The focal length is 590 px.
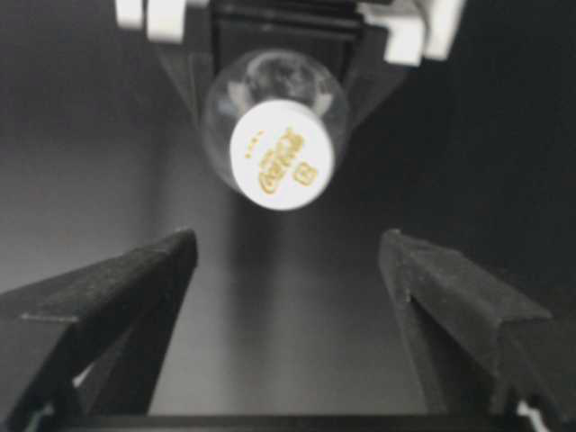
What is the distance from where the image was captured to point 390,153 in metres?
0.380

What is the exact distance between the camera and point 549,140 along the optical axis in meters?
0.381

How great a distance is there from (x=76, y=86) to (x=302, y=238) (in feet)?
0.568

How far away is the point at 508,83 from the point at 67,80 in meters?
0.276

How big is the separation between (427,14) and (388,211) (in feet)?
0.481

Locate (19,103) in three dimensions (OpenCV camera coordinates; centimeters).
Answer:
(-16.5, -7.5, 36.3)

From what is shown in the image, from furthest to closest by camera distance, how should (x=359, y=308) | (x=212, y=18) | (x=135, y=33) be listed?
(x=359, y=308) → (x=135, y=33) → (x=212, y=18)

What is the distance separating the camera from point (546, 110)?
0.376 meters

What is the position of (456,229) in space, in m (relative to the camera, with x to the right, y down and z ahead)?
(0.116, 0.003, 0.395)

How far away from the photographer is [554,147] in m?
0.382

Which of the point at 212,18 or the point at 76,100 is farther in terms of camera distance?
the point at 76,100

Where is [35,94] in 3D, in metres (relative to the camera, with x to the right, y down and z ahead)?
(-0.154, -0.081, 0.362)

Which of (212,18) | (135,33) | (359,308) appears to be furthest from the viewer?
(359,308)

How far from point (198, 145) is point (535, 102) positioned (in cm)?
21.7

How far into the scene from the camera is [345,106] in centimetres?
26.7

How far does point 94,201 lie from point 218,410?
17.4cm

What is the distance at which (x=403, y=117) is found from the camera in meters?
0.374

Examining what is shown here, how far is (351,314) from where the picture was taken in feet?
1.339

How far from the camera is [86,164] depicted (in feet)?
1.229

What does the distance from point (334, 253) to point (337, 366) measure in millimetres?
85

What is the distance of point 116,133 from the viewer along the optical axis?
0.370 m

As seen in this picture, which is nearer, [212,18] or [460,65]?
[212,18]
